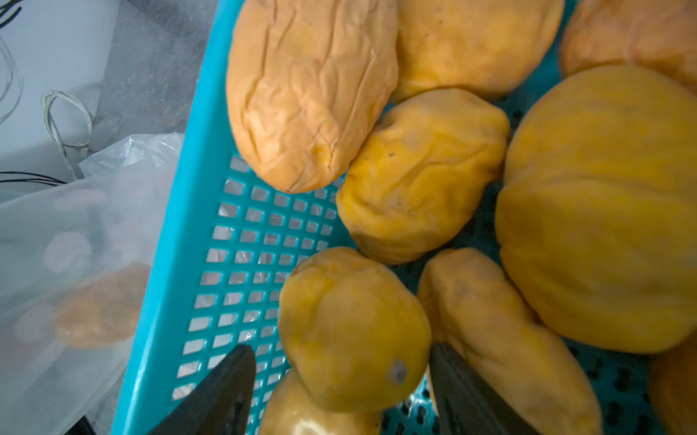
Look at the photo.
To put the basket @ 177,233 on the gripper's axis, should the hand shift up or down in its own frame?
up

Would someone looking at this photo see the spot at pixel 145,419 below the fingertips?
yes

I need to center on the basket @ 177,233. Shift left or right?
left

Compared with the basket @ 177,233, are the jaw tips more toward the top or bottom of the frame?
bottom

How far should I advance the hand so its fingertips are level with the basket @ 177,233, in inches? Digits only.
1.1

